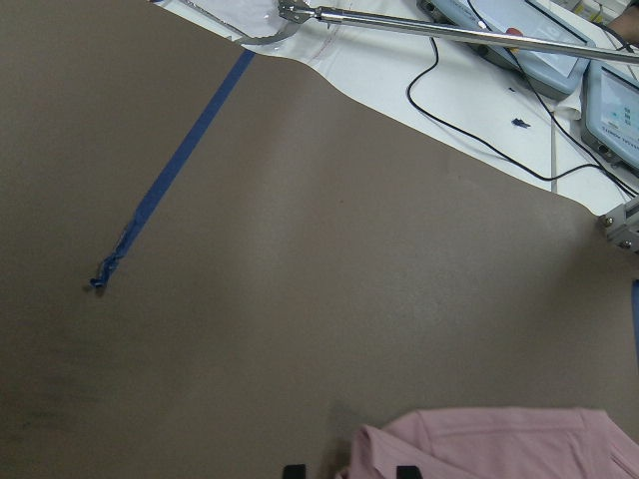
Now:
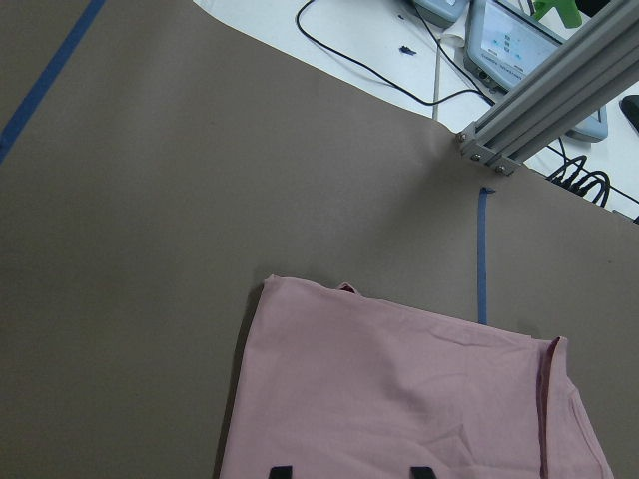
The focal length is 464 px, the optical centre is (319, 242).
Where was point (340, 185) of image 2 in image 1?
[478, 273]
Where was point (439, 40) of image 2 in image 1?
[553, 112]
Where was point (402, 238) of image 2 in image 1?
[551, 338]
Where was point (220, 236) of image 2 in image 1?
[351, 329]
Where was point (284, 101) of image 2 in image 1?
[413, 178]
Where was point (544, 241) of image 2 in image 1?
out of view
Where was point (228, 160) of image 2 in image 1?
[358, 242]
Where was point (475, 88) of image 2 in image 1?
[595, 162]
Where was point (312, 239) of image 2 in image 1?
[450, 336]
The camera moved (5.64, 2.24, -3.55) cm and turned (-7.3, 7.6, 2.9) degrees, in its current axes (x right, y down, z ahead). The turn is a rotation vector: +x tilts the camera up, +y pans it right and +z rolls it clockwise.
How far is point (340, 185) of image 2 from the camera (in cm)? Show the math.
Same point in image 1: (478, 273)
Lens distortion: small
Without the rotation = (478, 273) rotated by (7.3, -7.6, -2.9) degrees = (412, 207)
Parallax in x = 412 − 340 = 72 px
Pixels from centre = 412 − 319 = 93 px
Depth = (focal length × move right − pixels from centre × move ahead) / parallax = (464 × 5.64 − 93 × (-3.55)) / 72 = (2616.96 − (-330.15)) / 72 = 2947.11 / 72 = 40.9 cm
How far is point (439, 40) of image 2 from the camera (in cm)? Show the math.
Same point in image 1: (553, 112)
Lens distortion: small
Without the rotation = (553, 112) rotated by (7.3, -7.6, -2.9) degrees = (481, 45)
Parallax in x = 481 − 439 = 42 px
Pixels from centre = 481 − 319 = 162 px
Depth = (focal length × move right − pixels from centre × move ahead) / parallax = (464 × 5.64 − 162 × (-3.55)) / 42 = (2616.96 − (-575.1)) / 42 = 3192.06 / 42 = 76.0 cm
